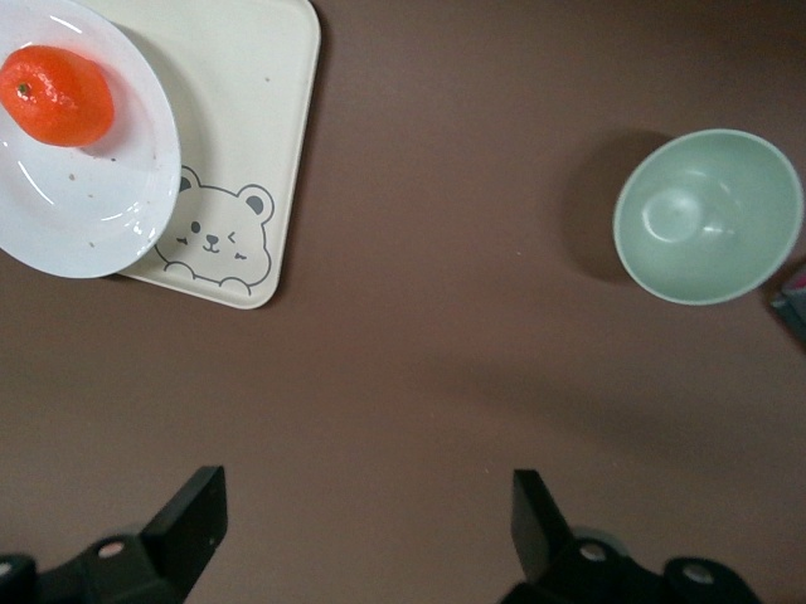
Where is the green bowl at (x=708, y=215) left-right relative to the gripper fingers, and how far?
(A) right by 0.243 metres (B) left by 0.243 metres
A
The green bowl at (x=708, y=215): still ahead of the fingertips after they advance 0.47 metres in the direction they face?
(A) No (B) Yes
A
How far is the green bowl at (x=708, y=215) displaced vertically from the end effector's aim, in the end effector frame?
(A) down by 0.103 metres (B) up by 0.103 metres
B
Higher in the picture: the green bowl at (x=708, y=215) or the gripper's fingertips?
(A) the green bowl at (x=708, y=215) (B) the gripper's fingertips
A
